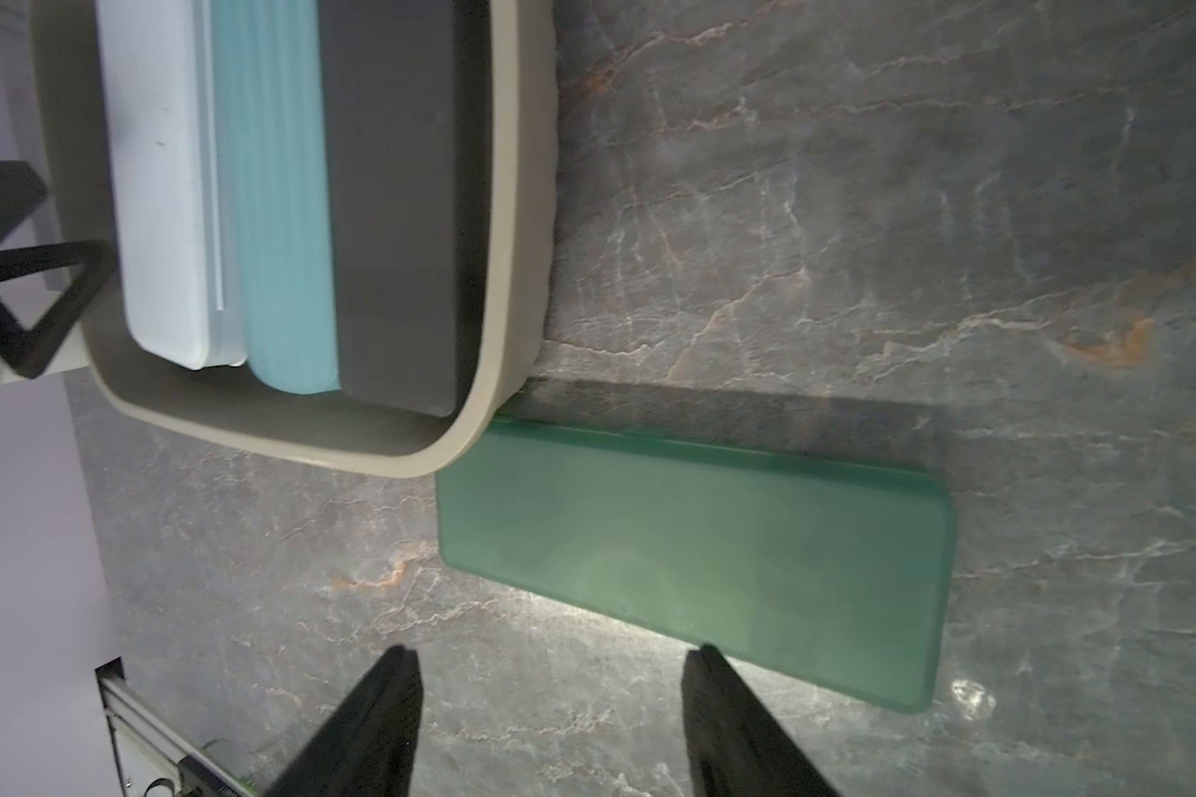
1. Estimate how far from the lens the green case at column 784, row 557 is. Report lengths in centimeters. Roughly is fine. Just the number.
15
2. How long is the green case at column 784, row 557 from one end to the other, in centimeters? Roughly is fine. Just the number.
19
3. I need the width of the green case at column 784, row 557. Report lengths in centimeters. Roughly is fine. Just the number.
7
